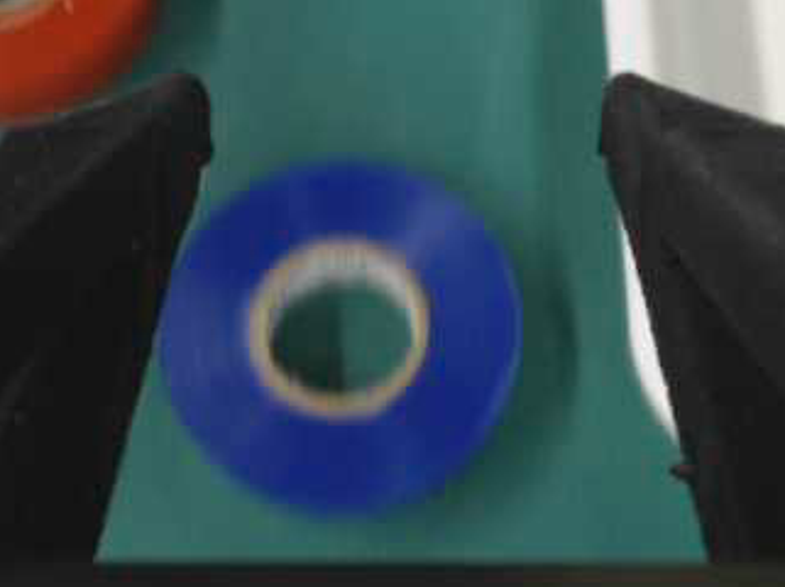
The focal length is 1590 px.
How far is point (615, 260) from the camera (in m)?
0.35
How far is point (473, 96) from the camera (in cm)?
36.9
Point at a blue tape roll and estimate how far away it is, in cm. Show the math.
Position in the image: (372, 456)
Endpoints: (261, 492), (418, 179)
Size in the image = √((418 − 261)² + (492 − 179)²) = 350 px
Actual size ≈ 7.2 cm
Distance = focal length × actual size / size in the image = 1590 × 7.2 / 350 = 32.7 cm
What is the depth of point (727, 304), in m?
0.11
